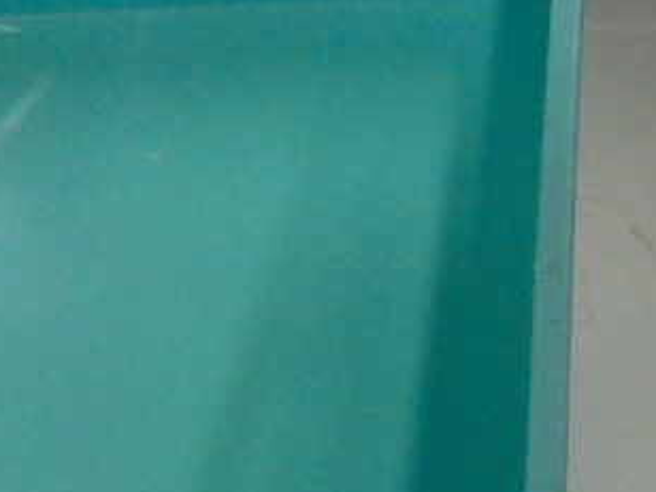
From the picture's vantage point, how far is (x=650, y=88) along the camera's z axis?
0.397 metres

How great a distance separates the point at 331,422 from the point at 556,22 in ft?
0.372

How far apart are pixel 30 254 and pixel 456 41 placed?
0.121 m

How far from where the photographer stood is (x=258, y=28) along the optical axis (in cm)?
24.0

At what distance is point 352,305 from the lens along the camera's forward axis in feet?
0.655

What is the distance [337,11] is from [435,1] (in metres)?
0.026

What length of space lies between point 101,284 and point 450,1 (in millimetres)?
114

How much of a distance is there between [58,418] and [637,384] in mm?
199

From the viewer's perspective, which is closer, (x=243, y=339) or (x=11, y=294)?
(x=243, y=339)

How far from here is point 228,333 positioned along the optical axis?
20.5cm

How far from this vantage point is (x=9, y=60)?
0.258 m

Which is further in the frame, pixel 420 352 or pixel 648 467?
pixel 648 467

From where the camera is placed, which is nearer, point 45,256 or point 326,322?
point 326,322

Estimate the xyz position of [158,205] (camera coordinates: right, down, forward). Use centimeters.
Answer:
(-4.2, -0.9, 22.5)

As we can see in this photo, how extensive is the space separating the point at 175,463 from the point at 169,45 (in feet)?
0.376

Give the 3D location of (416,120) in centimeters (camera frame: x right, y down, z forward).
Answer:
(2.2, -3.1, 21.6)

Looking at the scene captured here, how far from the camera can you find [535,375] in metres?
0.090

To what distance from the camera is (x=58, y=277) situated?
22.4 cm

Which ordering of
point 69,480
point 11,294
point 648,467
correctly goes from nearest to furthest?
point 69,480, point 11,294, point 648,467

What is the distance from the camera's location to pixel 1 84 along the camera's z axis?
25.6 cm

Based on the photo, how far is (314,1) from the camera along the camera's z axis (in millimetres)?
238

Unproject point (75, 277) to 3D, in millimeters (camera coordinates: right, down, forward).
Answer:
(-62, 9, 223)

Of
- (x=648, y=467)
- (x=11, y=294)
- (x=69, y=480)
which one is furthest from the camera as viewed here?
(x=648, y=467)
